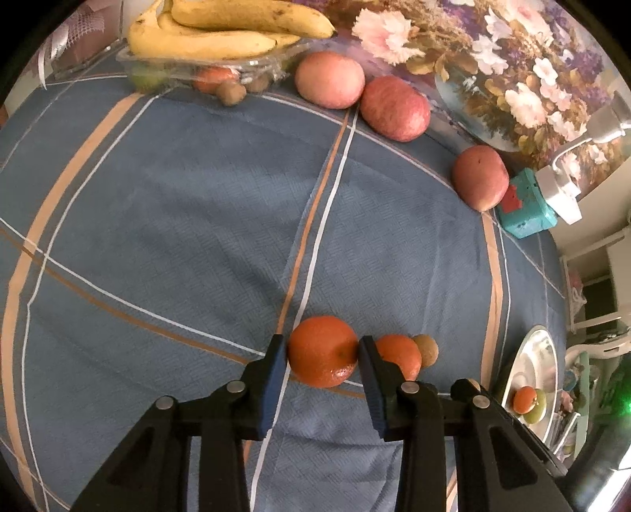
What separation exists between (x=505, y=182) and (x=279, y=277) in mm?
257

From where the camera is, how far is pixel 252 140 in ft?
0.528

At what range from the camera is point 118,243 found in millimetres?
112

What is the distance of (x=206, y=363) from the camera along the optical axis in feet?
0.382

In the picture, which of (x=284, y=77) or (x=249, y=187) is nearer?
(x=249, y=187)

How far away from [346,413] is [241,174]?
0.569 ft

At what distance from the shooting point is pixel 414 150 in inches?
8.98

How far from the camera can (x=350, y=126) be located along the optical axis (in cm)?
20.1

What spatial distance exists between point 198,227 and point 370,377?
0.410 feet

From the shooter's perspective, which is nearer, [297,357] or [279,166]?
[297,357]

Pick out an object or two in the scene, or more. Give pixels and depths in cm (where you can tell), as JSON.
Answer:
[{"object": "orange mandarin", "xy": [322, 351], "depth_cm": 11.1}, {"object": "small brown fruit", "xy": [426, 350], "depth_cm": 14.5}, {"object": "clear tray", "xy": [199, 66]}]

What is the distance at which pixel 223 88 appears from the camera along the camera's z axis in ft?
0.482

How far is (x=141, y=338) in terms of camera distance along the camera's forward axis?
0.348 ft

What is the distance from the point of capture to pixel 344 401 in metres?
0.137

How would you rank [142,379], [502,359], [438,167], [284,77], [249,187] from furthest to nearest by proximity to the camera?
[438,167] → [502,359] → [284,77] → [249,187] → [142,379]

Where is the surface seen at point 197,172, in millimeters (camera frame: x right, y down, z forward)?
(-83, -71, 140)

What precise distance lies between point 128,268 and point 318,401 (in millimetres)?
140

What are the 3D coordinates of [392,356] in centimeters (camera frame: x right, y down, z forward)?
(4.2, 4.6, 12.8)
